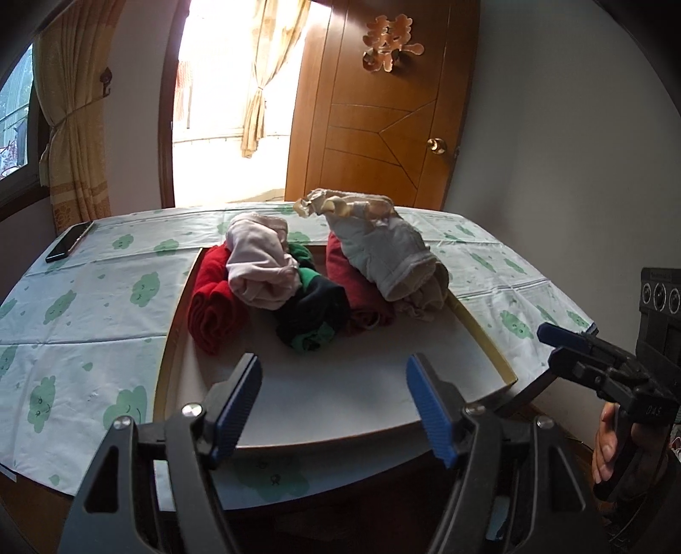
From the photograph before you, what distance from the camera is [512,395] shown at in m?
0.209

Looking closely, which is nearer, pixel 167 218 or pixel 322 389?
pixel 322 389

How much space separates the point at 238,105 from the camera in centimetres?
202.3

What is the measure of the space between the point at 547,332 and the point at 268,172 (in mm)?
3027

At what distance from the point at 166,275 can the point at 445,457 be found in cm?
34.9

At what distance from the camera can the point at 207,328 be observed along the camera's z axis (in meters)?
0.195

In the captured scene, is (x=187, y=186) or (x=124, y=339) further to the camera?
(x=187, y=186)

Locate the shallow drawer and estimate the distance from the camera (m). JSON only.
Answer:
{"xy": [341, 384], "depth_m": 0.210}

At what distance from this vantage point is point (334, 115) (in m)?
1.056

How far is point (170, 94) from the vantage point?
64.9cm

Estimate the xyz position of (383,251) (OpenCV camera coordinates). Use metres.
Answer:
(0.049, -0.038, 0.244)

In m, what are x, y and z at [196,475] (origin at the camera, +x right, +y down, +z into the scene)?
(-0.034, 0.046, 0.046)

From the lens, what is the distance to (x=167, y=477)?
0.115 metres

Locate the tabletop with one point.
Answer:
(85, 307)

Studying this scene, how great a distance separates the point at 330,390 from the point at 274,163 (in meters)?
2.988

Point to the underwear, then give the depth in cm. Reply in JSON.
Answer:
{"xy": [273, 273], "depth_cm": 21.3}

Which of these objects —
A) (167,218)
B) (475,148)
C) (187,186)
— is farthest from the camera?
(187,186)

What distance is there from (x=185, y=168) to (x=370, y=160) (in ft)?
6.487

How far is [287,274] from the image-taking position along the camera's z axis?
22.4cm

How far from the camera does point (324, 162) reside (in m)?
1.220
